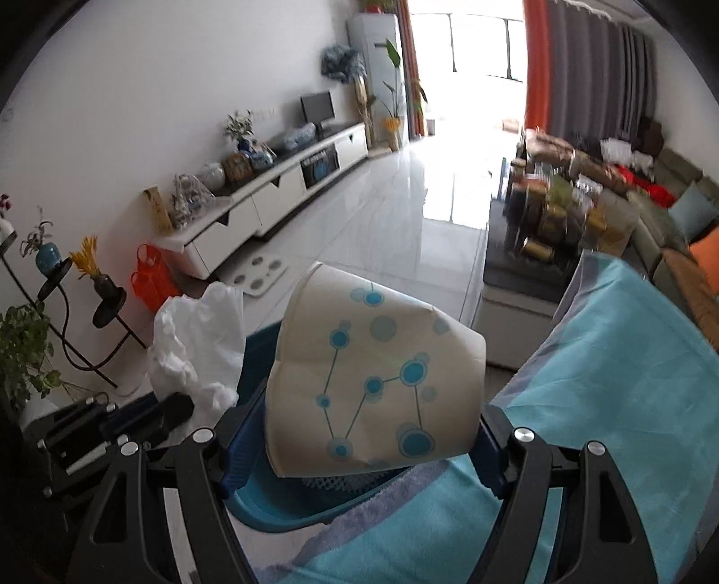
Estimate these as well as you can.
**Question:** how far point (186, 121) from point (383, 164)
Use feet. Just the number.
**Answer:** 6.1

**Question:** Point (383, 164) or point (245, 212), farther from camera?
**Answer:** point (383, 164)

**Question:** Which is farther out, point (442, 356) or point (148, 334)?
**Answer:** point (148, 334)

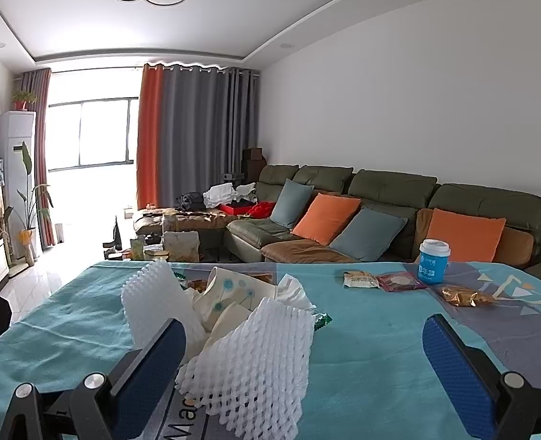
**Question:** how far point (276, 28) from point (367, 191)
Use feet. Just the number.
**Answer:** 7.1

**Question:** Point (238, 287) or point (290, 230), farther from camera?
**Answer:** point (290, 230)

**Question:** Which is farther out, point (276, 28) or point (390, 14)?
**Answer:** point (276, 28)

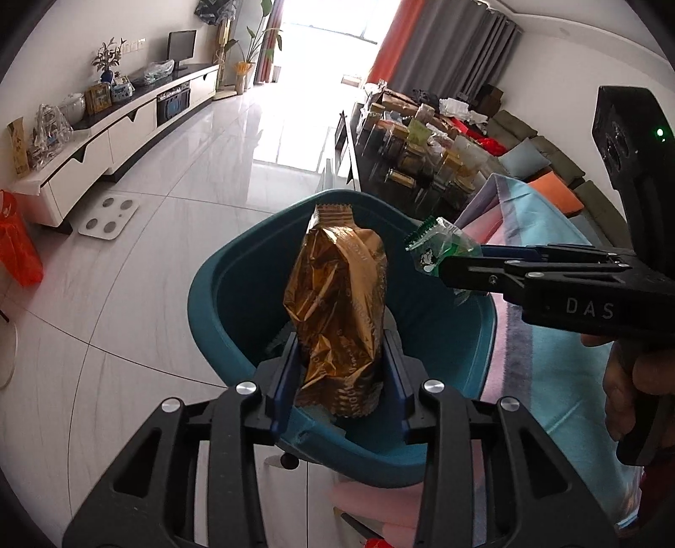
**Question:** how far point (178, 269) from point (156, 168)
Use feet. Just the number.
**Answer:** 2.7

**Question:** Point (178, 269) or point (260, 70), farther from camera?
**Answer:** point (260, 70)

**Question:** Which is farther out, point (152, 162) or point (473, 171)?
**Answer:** point (152, 162)

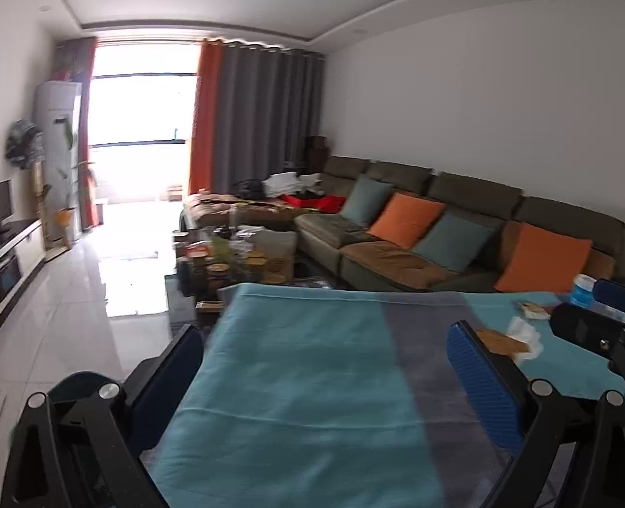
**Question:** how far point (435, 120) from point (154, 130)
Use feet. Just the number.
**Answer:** 11.2

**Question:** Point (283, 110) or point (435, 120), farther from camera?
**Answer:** point (283, 110)

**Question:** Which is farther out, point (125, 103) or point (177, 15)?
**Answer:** point (125, 103)

